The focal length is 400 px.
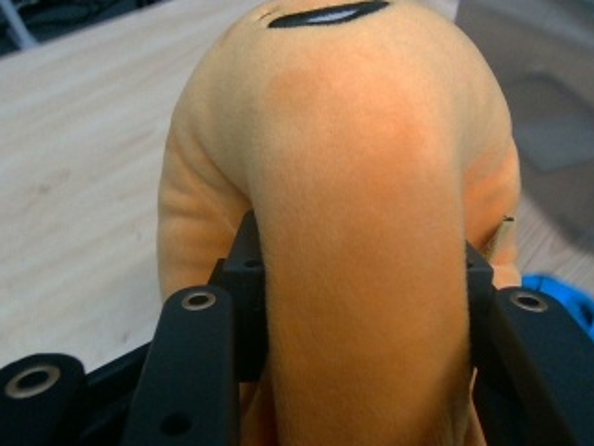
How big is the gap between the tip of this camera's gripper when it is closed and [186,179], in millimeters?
49

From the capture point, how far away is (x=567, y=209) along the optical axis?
0.840 feet

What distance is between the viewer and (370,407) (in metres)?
0.069

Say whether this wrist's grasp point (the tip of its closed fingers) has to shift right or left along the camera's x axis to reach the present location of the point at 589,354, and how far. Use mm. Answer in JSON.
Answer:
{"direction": "right", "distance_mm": 32}

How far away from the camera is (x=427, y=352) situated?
6.9 cm

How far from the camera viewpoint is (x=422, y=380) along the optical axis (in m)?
0.069

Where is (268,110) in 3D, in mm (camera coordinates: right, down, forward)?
(-6, -22, 79)

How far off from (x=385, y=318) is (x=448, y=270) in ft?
0.048

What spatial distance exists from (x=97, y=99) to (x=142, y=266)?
19.1cm

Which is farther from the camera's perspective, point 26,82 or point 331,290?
point 26,82

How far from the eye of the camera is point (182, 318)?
0.222 feet

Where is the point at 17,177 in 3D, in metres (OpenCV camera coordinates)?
(-0.211, -0.034, 0.305)

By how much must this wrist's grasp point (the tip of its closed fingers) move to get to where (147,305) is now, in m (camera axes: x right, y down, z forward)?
(-0.100, 0.042, 0.128)

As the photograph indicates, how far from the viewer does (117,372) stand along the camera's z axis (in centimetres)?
6.7

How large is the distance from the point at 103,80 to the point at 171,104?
0.264 ft

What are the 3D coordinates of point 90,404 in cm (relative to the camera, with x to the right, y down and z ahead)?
(-3.3, 2.9, 6.4)

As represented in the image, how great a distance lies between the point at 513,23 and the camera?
0.787 ft

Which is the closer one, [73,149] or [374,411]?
[374,411]

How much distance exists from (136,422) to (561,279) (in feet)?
0.892

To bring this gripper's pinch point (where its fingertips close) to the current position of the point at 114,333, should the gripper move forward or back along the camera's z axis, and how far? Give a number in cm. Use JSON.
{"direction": "forward", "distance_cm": 11.8}

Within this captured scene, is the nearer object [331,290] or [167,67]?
[331,290]

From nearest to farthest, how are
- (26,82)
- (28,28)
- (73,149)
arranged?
(73,149), (26,82), (28,28)

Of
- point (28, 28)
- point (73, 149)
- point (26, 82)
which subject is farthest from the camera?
point (28, 28)

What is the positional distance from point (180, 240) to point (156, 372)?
0.073 metres

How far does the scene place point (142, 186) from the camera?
29.8cm

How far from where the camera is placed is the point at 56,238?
10.69 inches

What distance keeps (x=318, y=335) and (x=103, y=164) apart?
0.960 ft
